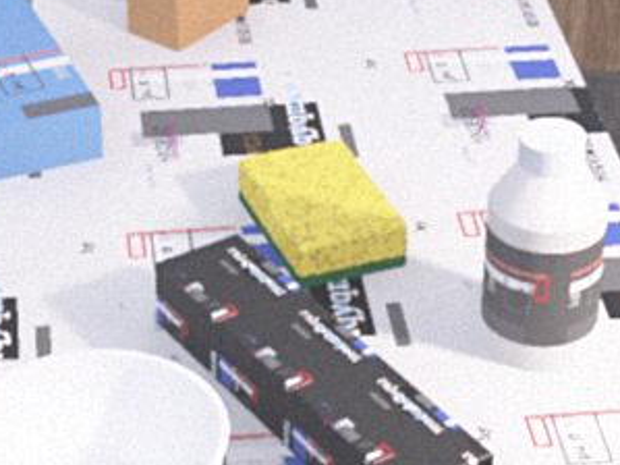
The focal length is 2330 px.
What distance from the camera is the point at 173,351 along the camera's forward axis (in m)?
1.112

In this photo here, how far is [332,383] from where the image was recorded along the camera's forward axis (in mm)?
1032

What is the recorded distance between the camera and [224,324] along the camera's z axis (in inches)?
42.04

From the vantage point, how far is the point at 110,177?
124.1 cm

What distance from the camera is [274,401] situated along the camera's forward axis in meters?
1.047

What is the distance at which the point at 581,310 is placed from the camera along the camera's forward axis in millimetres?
1088
